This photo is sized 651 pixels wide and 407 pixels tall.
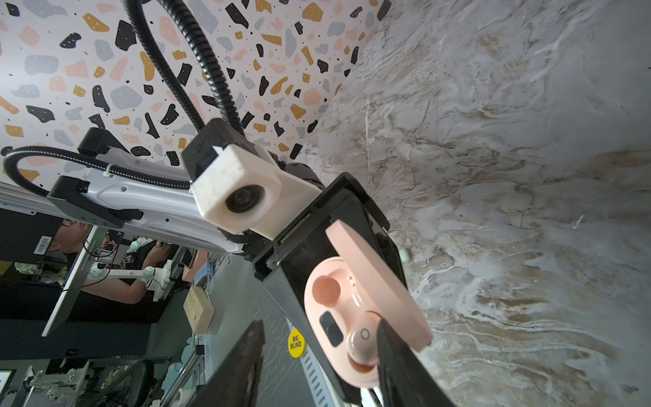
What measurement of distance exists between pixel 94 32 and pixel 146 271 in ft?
3.504

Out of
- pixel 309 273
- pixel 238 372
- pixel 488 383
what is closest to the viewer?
pixel 238 372

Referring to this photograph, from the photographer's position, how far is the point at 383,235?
0.539 ft

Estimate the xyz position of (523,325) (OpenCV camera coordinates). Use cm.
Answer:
(23.0, 13.1, 25.7)

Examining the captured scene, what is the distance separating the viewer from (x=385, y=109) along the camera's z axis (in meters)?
0.535

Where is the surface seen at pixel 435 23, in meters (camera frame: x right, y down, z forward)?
(0.261, -0.379, 0.517)

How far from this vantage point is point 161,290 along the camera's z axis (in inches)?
47.26

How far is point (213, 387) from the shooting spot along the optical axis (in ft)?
0.201

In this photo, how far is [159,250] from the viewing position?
1.248 m

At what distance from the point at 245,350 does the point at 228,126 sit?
0.098 meters

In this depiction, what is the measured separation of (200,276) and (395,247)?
37.24 inches

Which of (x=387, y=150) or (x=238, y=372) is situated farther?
(x=387, y=150)

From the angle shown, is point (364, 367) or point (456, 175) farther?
point (456, 175)

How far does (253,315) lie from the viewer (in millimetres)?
614

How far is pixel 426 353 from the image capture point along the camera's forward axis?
31.3cm

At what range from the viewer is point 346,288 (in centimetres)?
12.4

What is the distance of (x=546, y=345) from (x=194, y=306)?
0.923 metres

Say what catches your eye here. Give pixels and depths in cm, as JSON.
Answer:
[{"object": "seated pink earbud", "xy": [362, 337], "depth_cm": 10.6}]
